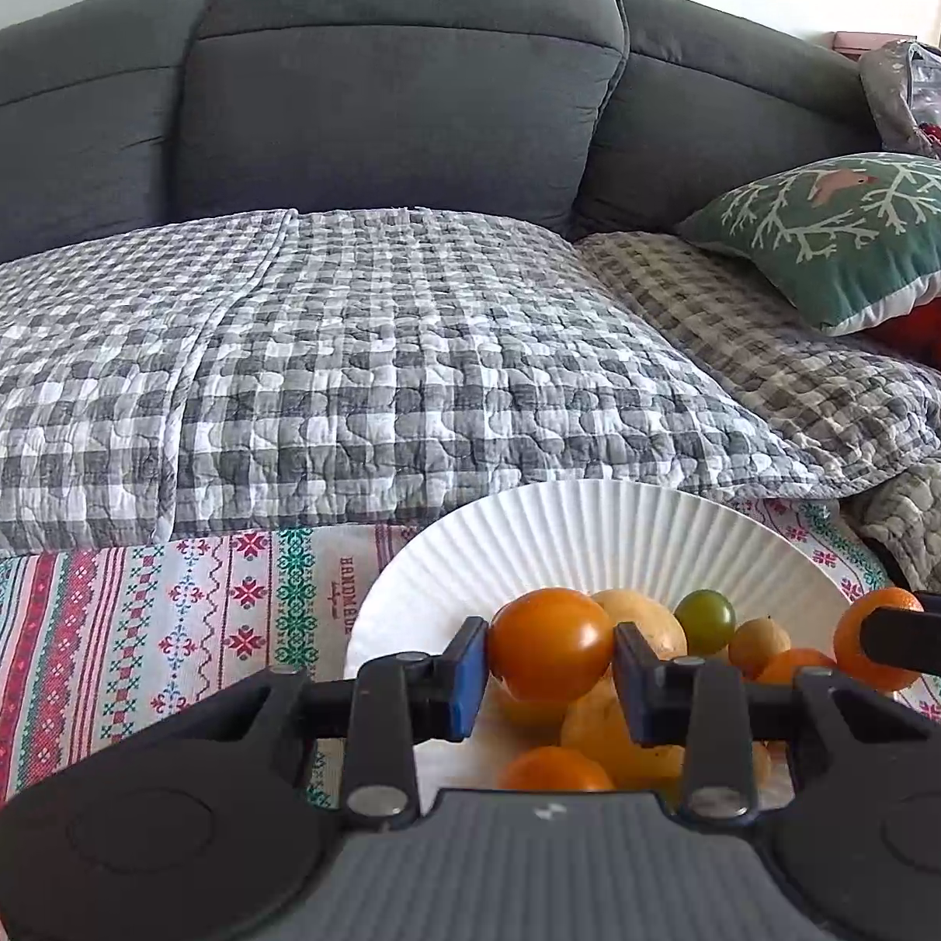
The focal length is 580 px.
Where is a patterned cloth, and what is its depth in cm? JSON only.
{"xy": [77, 650], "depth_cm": 19.3}
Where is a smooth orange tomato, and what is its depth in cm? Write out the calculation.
Position in the image: (551, 640)
Opposite edges: (547, 702), (551, 588)
Size in pixels = √((551 - 547)² + (702 - 588)²) = 114 px
True size ≈ 3.0 cm
Distance from the camera = focal length × true size / size in pixels = 580 × 3.0 / 114 = 15.3 cm
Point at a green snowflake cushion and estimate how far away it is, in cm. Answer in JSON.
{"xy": [862, 240], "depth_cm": 39.3}
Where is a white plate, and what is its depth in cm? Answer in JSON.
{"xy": [581, 534], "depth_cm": 26.7}
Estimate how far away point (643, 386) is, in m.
0.34
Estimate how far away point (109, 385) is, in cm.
24.7
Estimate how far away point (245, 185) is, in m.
0.57
